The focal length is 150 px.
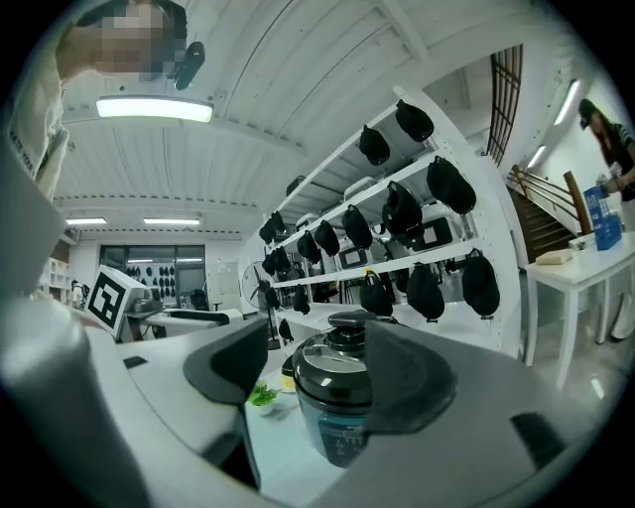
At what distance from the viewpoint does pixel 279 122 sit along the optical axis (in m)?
1.493

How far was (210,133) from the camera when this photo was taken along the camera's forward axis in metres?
1.350

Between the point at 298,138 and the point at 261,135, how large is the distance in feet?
1.704

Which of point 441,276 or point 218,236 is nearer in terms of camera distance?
point 441,276

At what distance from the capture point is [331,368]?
19.0 centimetres

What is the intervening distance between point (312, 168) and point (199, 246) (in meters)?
4.225

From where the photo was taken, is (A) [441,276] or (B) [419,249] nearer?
(B) [419,249]

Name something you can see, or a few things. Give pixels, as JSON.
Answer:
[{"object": "cooker", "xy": [337, 398]}]

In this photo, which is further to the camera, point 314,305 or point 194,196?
point 194,196

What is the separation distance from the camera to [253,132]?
146.7 centimetres

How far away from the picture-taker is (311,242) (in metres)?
1.130

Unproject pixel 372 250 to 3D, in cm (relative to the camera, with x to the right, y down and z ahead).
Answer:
(40.7, 0.0, 102.6)

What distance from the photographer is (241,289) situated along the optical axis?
390.3 cm

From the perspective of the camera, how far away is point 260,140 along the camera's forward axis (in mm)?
1515

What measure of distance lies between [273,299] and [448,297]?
6.874ft

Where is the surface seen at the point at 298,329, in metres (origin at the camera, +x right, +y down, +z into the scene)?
(-0.267, 1.242, 2.179)

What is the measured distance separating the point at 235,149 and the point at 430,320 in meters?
2.653

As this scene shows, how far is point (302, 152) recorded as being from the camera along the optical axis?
193.8cm
